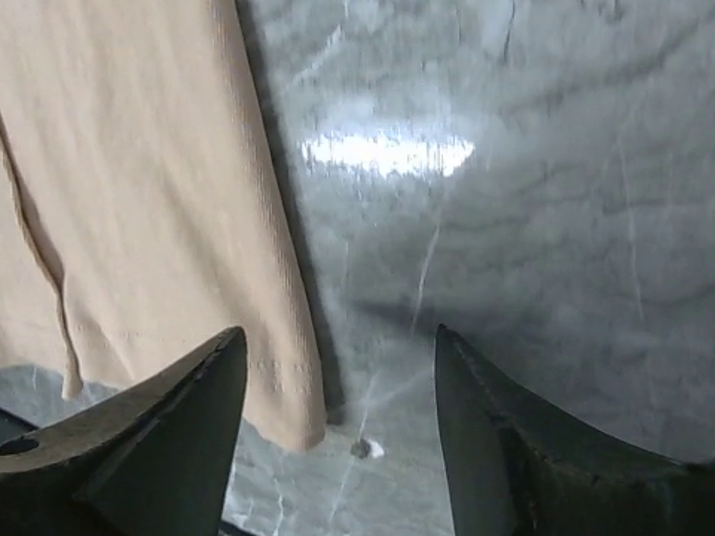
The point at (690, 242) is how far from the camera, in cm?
Looks like 10.9cm.
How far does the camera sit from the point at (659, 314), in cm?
Looks like 11.8cm.
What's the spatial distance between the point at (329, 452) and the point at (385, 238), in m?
It comes to 0.086m.
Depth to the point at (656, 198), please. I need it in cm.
Somewhere near 10.9cm.
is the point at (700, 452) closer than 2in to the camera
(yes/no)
no
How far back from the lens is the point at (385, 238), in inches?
5.8in.
